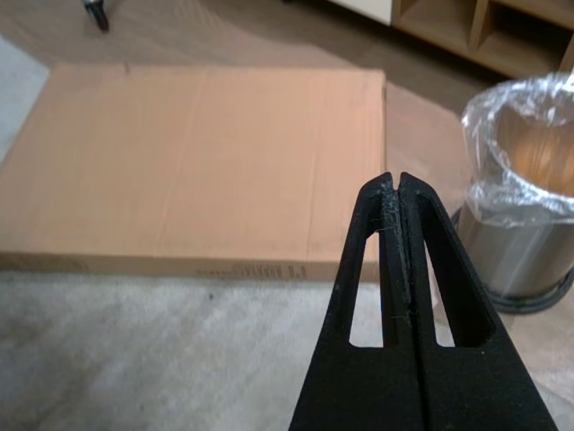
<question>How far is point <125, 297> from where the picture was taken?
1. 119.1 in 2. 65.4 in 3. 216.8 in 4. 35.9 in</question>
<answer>4</answer>
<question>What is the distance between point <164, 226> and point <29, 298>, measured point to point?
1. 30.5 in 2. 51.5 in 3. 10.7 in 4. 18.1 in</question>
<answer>3</answer>
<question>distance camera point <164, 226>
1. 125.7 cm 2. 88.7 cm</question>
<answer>2</answer>
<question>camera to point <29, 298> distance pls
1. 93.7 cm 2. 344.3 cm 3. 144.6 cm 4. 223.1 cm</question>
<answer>1</answer>
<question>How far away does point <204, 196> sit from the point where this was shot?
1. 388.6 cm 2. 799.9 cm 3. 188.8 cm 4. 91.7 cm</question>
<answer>4</answer>
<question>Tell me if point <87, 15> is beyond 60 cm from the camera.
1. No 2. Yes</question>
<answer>2</answer>
